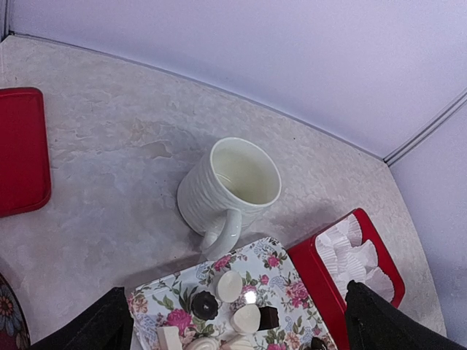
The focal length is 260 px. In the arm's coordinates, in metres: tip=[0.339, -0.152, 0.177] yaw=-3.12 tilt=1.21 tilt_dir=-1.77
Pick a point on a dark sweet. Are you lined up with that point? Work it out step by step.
Dark sweet: at (205, 305)
Going straight down, the gripper lands at: (149, 328)
Error right in the picture ≈ 0.050 m
Error up in the picture ≈ 0.029 m
Picture right, in the arm's axes = (cos(yaw), sin(yaw)) = (cos(-3.12), sin(-3.12)) = (-1.000, -0.022)
Picture up, in the arm's axes = (-sin(yaw), cos(yaw)) = (0.022, -1.000)
Move = error right · picture right + error up · picture up = 0.050 · (-1.000, -0.022) + 0.029 · (0.022, -1.000) = (-0.049, -0.030) m
Goal = tip + move = (0.339, -0.152) + (-0.049, -0.030) = (0.290, -0.182) m
Distance to move = √((-0.049)² + (-0.030)²) = 0.057 m
Lined up (within 0.02 m)? 0.057 ≥ 0.02, so no
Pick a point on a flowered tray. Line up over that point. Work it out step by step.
Flowered tray: at (159, 302)
Going straight down, the gripper lands at: (149, 328)
Error right in the picture ≈ 0.009 m
Error up in the picture ≈ 0.028 m
Picture right, in the arm's axes = (cos(yaw), sin(yaw)) = (cos(-3.12), sin(-3.12)) = (-1.000, -0.022)
Picture up, in the arm's axes = (-sin(yaw), cos(yaw)) = (0.022, -1.000)
Move = error right · picture right + error up · picture up = 0.009 · (-1.000, -0.022) + 0.028 · (0.022, -1.000) = (-0.008, -0.028) m
Goal = tip + move = (0.339, -0.152) + (-0.008, -0.028) = (0.331, -0.180) m
Distance to move = √((-0.008)² + (-0.028)²) = 0.029 m
Already lined up (within 0.02 m)? 0.029 ≥ 0.02, so no
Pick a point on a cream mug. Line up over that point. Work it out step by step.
Cream mug: at (216, 182)
Going straight down, the gripper lands at: (149, 328)
Error right in the picture ≈ 0.029 m
Error up in the picture ≈ 0.131 m
Picture right, in the arm's axes = (cos(yaw), sin(yaw)) = (cos(-3.12), sin(-3.12)) = (-1.000, -0.022)
Picture up, in the arm's axes = (-sin(yaw), cos(yaw)) = (0.022, -1.000)
Move = error right · picture right + error up · picture up = 0.029 · (-1.000, -0.022) + 0.131 · (0.022, -1.000) = (-0.026, -0.132) m
Goal = tip + move = (0.339, -0.152) + (-0.026, -0.132) = (0.313, -0.284) m
Distance to move = √((-0.026)² + (-0.132)²) = 0.135 m
Already lined up (within 0.02 m)? 0.135 ≥ 0.02, so no
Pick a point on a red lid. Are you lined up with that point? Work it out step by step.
Red lid: at (25, 169)
Going straight down, the gripper lands at: (149, 328)
Error right in the picture ≈ -0.170 m
Error up in the picture ≈ 0.126 m
Picture right, in the arm's axes = (cos(yaw), sin(yaw)) = (cos(-3.12), sin(-3.12)) = (-1.000, -0.022)
Picture up, in the arm's axes = (-sin(yaw), cos(yaw)) = (0.022, -1.000)
Move = error right · picture right + error up · picture up = -0.170 · (-1.000, -0.022) + 0.126 · (0.022, -1.000) = (0.173, -0.122) m
Goal = tip + move = (0.339, -0.152) + (0.173, -0.122) = (0.512, -0.274) m
Distance to move = √(0.173² + (-0.122)²) = 0.212 m
Lined up (within 0.02 m)? 0.212 ≥ 0.02, so no
